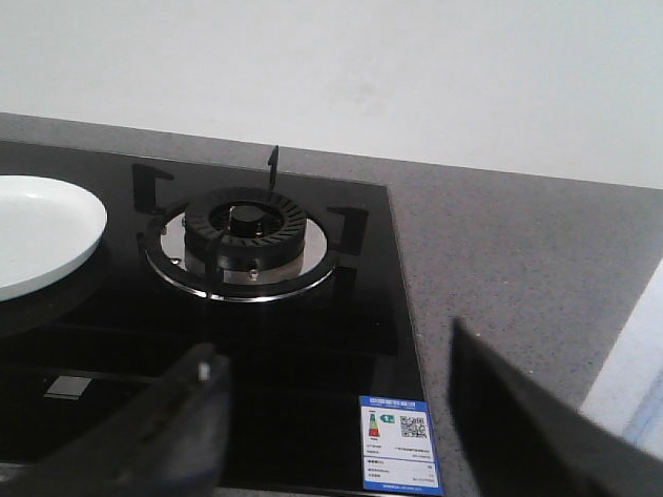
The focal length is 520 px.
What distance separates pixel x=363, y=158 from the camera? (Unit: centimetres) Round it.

Close to 72 centimetres.

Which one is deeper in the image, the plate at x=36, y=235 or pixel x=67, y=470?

My answer is the plate at x=36, y=235.

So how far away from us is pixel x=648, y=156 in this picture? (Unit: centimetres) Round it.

Depth: 75 centimetres.

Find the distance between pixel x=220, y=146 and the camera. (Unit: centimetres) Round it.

70 centimetres from the camera.

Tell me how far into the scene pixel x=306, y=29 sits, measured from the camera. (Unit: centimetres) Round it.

Depth: 64 centimetres.

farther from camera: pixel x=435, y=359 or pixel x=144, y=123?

Pixel x=144, y=123 is further.

